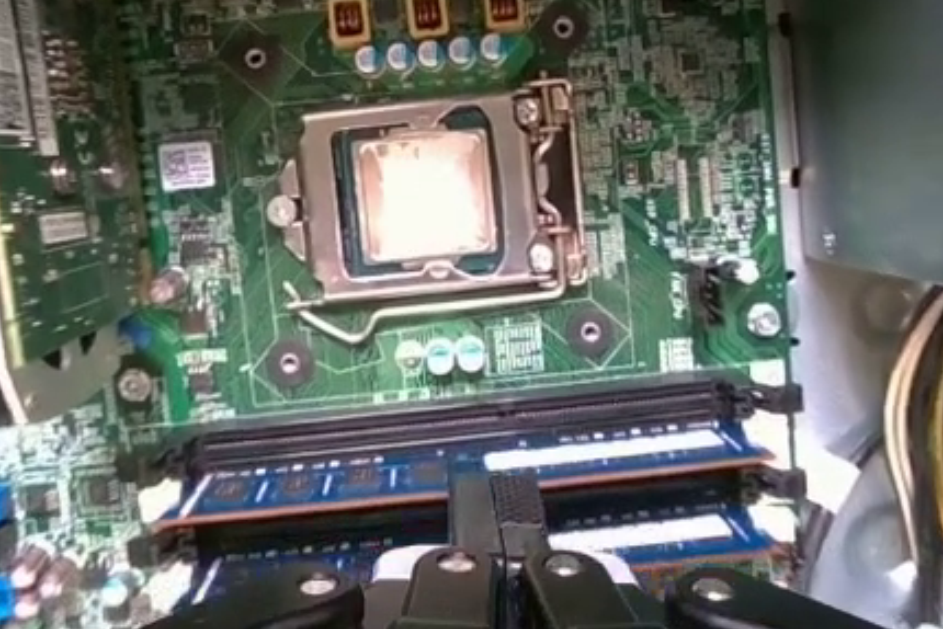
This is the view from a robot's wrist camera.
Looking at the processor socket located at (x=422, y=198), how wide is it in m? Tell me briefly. 0.047 meters wide.
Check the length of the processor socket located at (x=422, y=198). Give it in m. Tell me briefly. 0.075 meters, roughly.
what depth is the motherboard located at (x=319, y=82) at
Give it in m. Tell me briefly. It's about 0.210 meters away.
